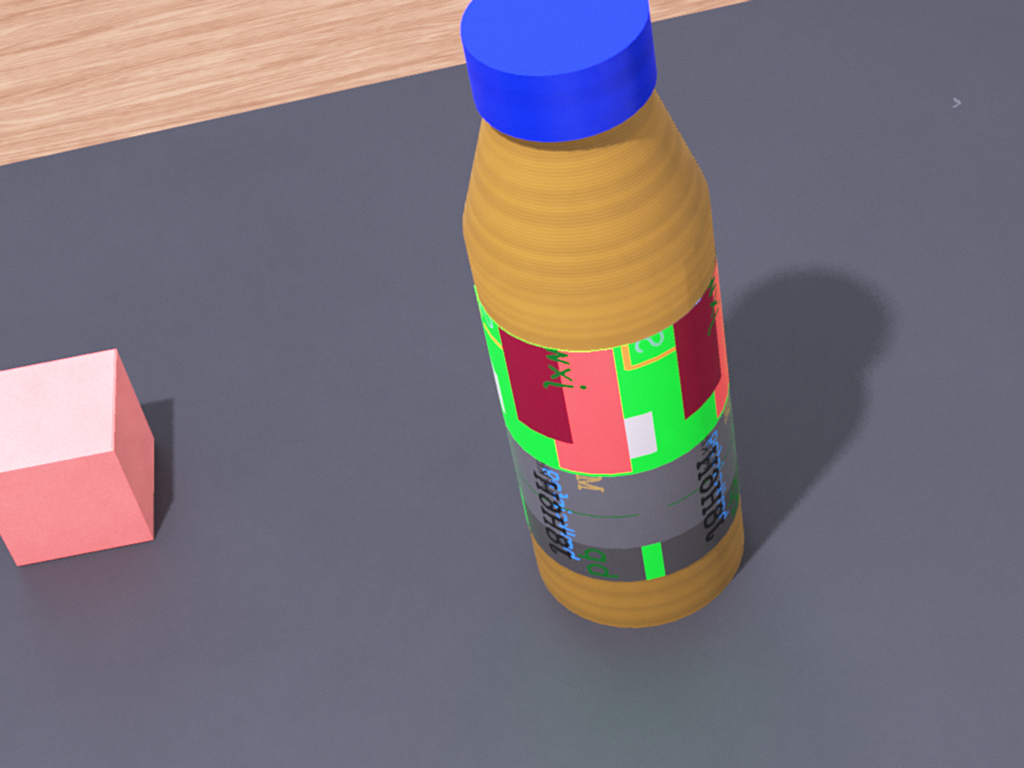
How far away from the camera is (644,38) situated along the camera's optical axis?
0.304 metres

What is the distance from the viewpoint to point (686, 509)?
36.6cm

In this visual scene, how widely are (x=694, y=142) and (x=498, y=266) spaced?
17.2cm

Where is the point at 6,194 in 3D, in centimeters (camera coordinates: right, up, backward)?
(-13.3, 5.0, -51.4)

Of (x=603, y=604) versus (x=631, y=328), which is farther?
(x=603, y=604)

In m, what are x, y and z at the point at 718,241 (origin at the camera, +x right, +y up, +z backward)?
(0.049, 0.034, -0.461)

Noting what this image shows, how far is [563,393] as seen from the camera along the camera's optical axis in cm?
34.1

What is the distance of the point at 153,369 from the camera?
0.460 meters

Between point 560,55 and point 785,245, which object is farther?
point 785,245

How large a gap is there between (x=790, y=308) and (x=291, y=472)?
118mm

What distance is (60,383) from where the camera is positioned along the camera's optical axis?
417mm

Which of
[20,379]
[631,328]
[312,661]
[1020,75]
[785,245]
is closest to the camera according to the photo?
[631,328]

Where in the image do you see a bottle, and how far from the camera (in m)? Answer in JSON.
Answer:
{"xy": [601, 310], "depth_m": 0.325}

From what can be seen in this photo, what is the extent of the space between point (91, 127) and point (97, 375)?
4.348ft

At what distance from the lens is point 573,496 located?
36.2 cm

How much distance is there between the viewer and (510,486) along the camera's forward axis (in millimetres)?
418

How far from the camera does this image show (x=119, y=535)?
0.420 metres

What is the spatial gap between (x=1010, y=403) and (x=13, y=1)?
5.218ft
